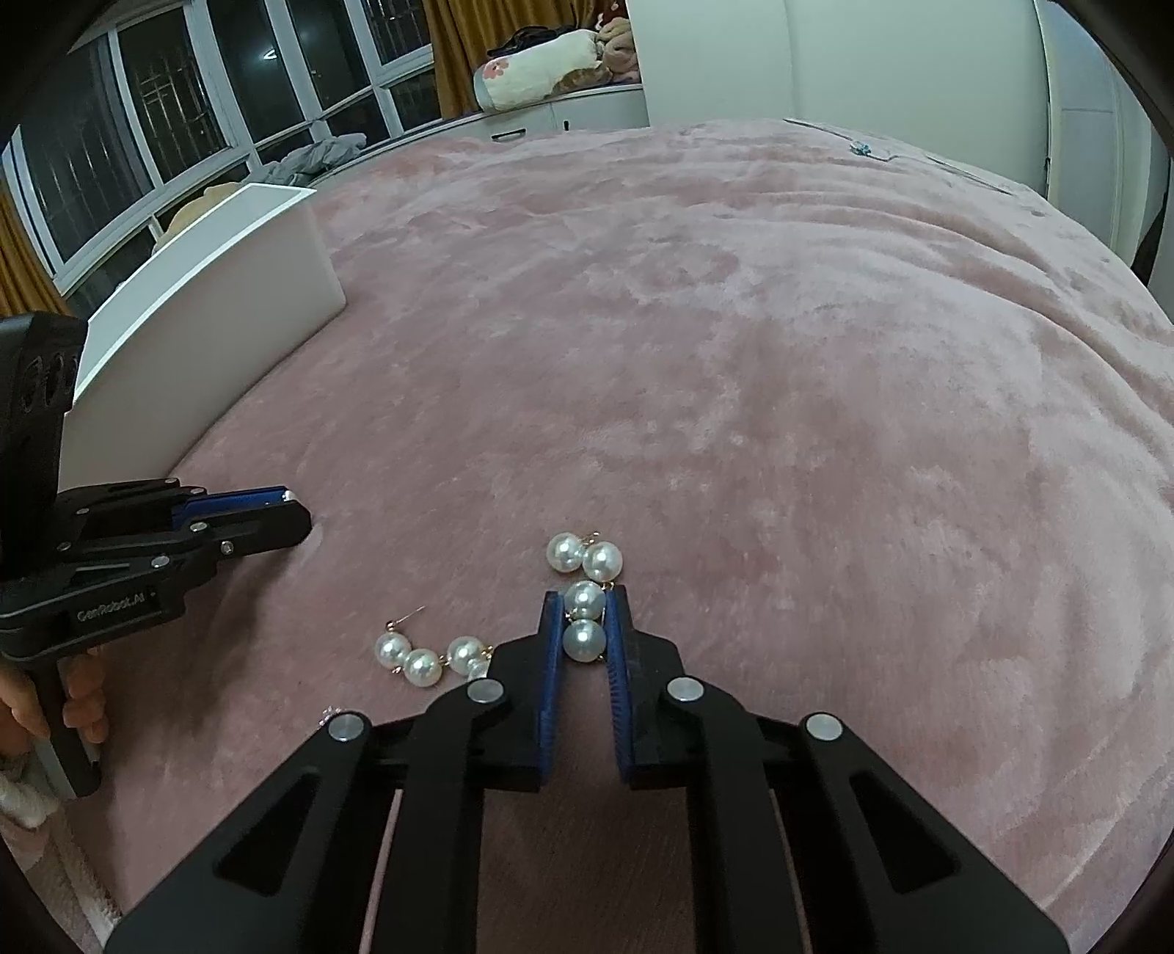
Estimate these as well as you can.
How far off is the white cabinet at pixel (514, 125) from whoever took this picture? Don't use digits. One thousand one hundred eighty millimetres
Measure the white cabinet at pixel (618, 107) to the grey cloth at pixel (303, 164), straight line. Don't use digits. One thousand three hundred sixty-four millimetres
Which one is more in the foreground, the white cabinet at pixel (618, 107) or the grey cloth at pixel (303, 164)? The white cabinet
